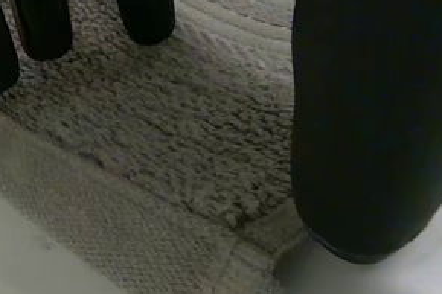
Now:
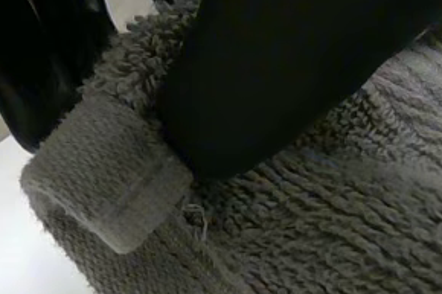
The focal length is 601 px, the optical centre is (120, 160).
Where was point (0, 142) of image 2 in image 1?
out of view
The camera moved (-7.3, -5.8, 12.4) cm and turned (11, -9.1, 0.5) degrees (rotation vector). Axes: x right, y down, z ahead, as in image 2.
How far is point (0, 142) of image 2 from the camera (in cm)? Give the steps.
Same point in image 1: out of view, so can't triangulate
Estimated depth ≈ 53.5 cm
